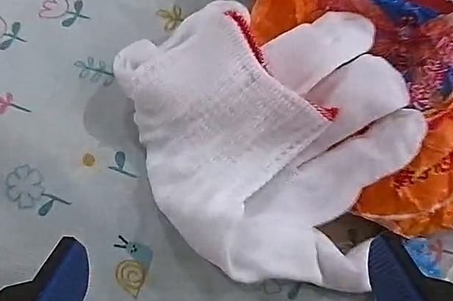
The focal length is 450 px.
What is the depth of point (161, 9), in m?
0.198
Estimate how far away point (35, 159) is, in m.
0.163
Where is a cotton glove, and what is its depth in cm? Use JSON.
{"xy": [258, 155], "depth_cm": 15.6}
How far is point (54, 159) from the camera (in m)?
0.165
